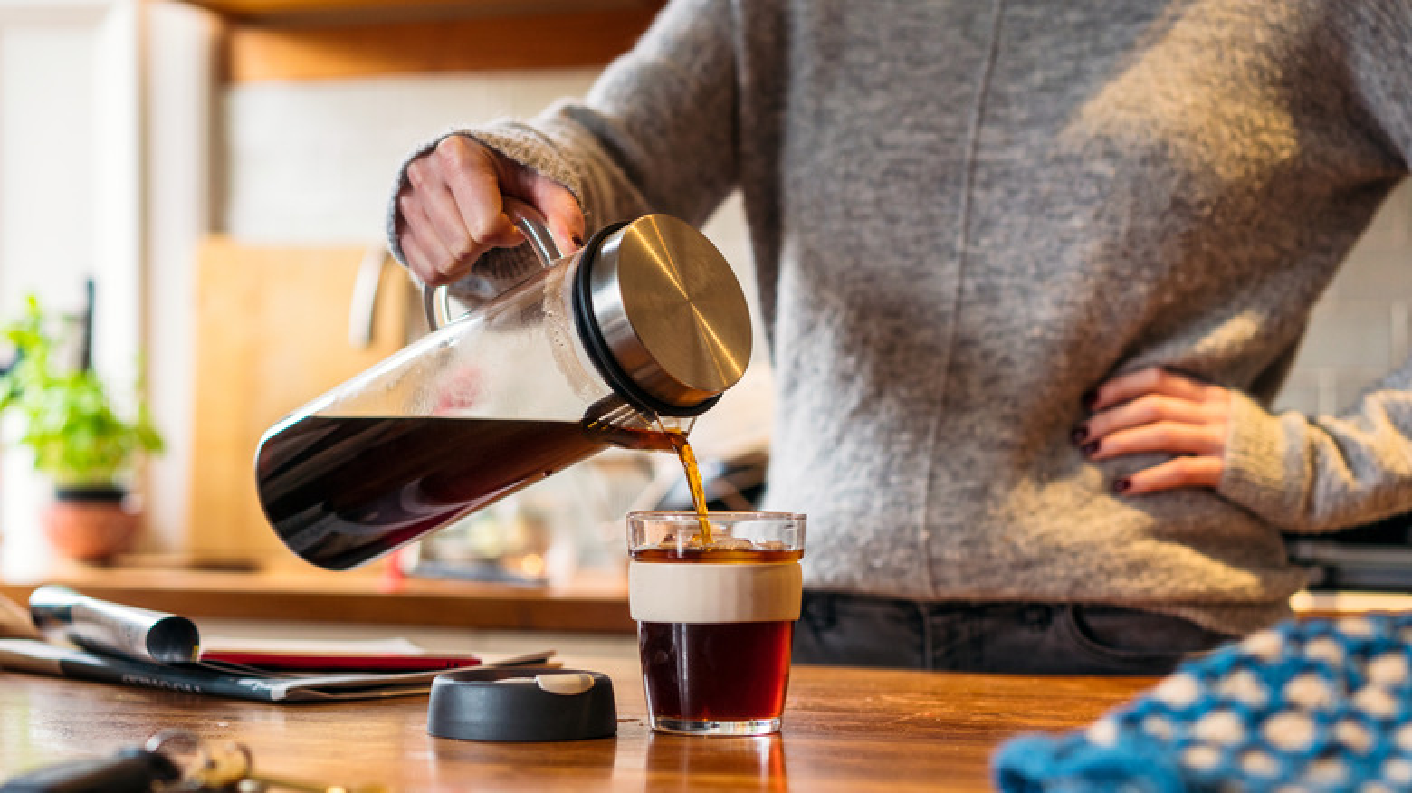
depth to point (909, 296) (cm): 149.8
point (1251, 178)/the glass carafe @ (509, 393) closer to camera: glass carafe @ (509, 393)
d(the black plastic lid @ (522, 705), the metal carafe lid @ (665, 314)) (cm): 19.9
